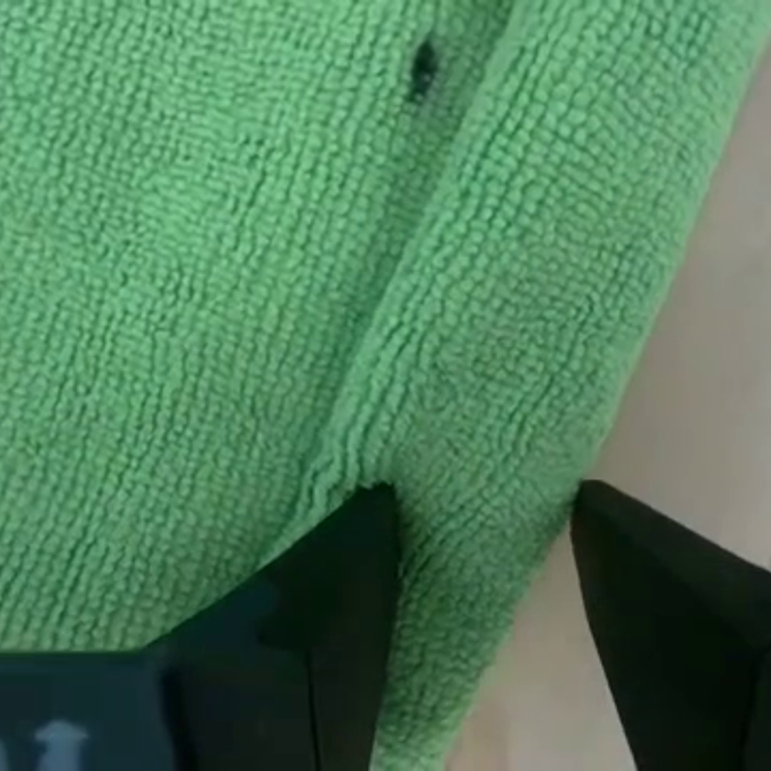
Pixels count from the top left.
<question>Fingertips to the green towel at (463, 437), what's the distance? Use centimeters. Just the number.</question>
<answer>1.8</answer>
